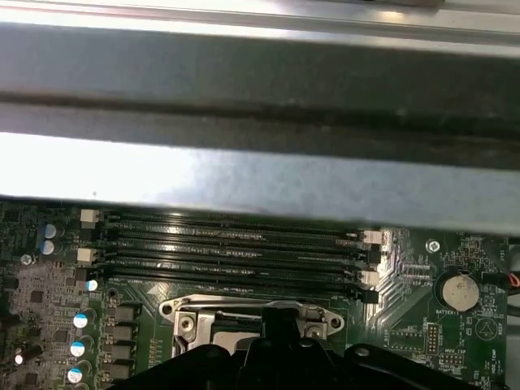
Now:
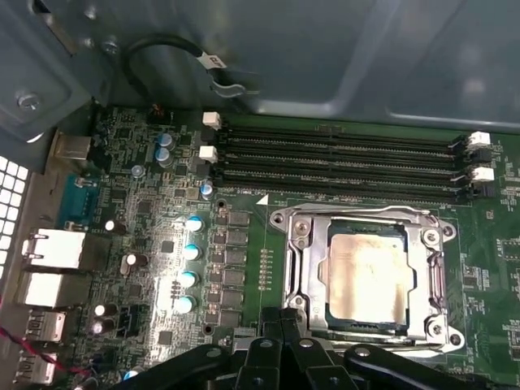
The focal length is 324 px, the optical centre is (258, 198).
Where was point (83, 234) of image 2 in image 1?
out of view
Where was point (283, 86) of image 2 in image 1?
hidden
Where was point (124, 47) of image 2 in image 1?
out of view
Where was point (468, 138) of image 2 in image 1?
[361, 235]
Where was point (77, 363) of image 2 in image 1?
out of view
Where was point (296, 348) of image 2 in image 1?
on the gripper
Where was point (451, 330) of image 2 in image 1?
out of view
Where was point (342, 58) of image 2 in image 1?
hidden
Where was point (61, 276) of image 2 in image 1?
out of view
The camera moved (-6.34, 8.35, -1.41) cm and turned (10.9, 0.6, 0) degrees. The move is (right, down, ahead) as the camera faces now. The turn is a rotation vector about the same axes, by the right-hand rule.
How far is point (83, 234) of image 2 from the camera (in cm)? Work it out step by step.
In image 1: out of view, so can't triangulate
Estimated depth ~ 14.7 cm
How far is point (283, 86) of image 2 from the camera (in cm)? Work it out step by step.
In image 1: hidden, so can't triangulate
Estimated depth ~ 17.5 cm
